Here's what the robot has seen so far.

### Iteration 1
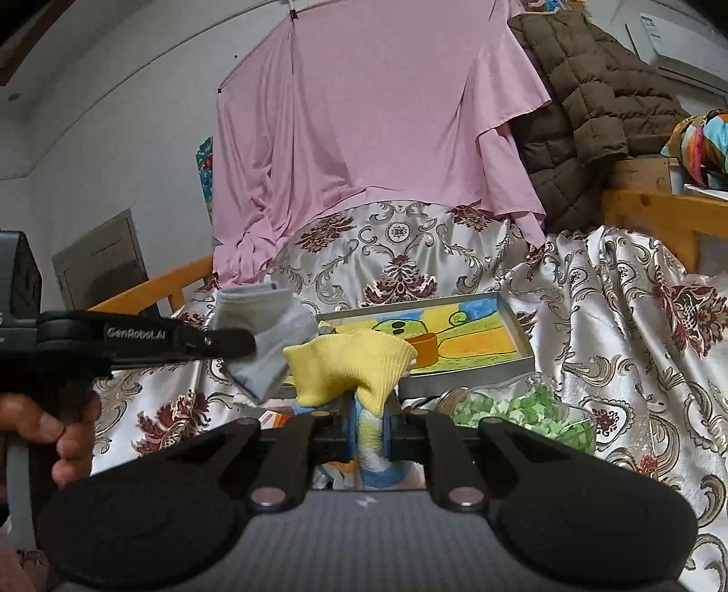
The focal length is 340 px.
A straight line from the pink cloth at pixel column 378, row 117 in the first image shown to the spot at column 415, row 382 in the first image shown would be 960 mm long.
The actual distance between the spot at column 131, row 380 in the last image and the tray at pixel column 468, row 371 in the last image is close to 452 mm.

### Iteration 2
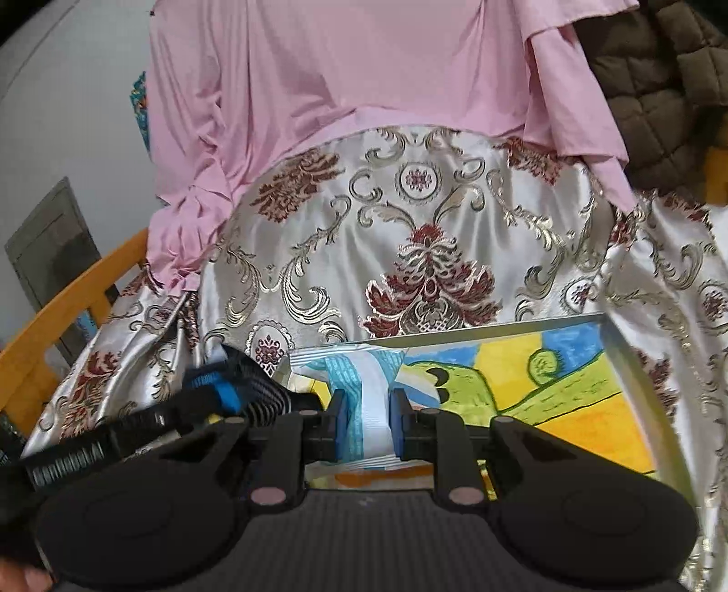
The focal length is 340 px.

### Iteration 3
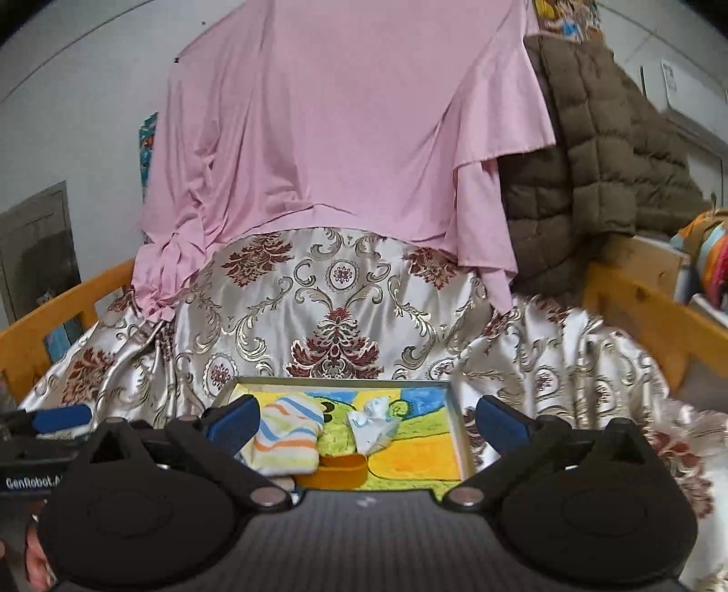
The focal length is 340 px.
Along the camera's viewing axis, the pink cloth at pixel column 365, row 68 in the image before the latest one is 600 mm out.
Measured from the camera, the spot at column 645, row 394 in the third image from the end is 250 mm away.
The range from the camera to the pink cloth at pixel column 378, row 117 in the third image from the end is 989 mm.
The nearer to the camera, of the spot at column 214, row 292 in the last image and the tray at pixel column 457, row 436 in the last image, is the tray at pixel column 457, row 436 in the last image.
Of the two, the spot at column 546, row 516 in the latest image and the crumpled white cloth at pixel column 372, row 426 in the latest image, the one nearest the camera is the spot at column 546, row 516 in the latest image.
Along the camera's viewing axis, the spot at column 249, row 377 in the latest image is 502 mm out.
